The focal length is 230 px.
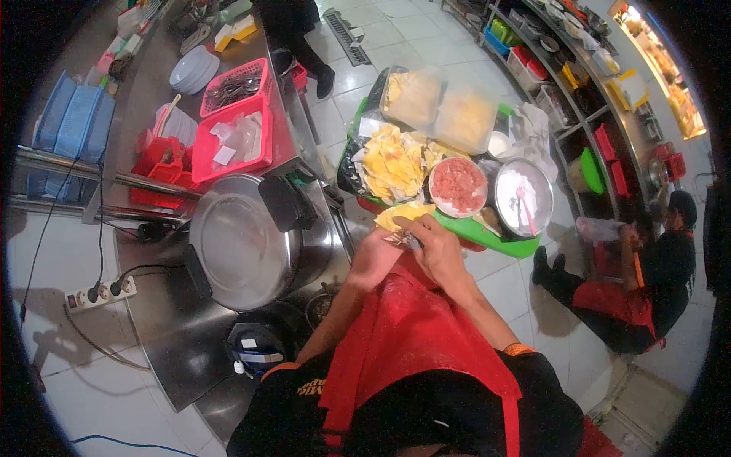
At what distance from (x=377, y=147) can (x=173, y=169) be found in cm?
66.3

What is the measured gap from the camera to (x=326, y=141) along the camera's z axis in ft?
4.75

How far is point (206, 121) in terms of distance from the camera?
0.63 metres

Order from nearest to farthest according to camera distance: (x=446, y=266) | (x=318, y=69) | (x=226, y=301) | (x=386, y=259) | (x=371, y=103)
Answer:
(x=446, y=266) < (x=386, y=259) < (x=226, y=301) < (x=371, y=103) < (x=318, y=69)

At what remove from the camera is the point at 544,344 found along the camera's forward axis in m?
1.40

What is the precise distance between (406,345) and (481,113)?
64.7 cm

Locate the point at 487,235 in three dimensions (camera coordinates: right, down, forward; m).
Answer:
(0.355, -0.007, 0.624)

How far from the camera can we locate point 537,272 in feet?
4.51

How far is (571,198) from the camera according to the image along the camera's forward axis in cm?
133.0

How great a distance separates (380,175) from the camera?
613 mm

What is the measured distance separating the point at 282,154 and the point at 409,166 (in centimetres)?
40.1

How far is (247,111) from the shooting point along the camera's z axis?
634 millimetres

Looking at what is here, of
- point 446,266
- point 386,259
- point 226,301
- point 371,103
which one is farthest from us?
point 371,103

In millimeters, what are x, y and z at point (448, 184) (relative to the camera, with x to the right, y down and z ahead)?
(229, -149, 615)

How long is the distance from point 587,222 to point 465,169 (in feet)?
3.47

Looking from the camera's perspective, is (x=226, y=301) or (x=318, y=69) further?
(x=318, y=69)

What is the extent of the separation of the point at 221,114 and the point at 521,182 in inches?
41.22

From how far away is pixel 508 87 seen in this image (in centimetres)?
153.3

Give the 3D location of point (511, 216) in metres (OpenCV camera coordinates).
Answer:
(0.458, -0.069, 0.634)

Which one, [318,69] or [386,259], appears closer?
[386,259]

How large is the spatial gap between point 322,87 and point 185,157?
137.7 centimetres

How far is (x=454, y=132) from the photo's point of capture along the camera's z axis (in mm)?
591
